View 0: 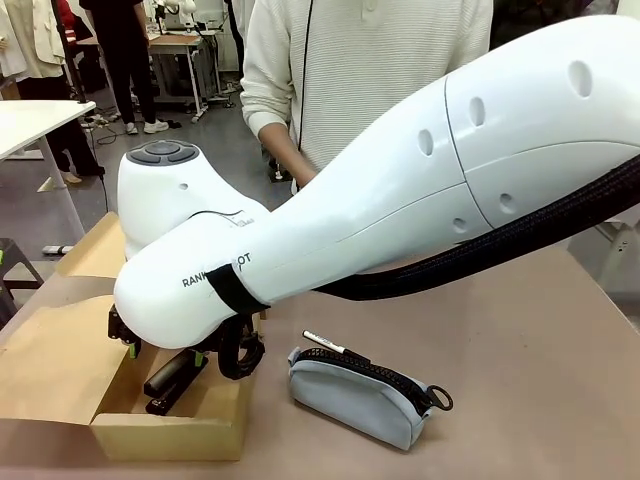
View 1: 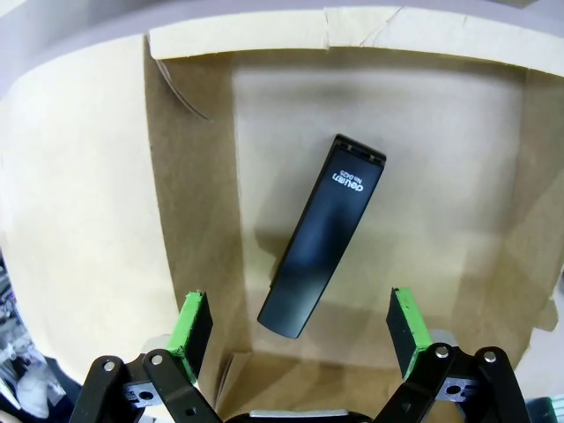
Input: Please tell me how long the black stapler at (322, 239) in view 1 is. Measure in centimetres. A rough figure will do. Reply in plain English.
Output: My estimate is 12cm.
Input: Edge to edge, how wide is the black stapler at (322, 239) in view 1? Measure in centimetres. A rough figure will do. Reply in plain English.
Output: About 3cm.
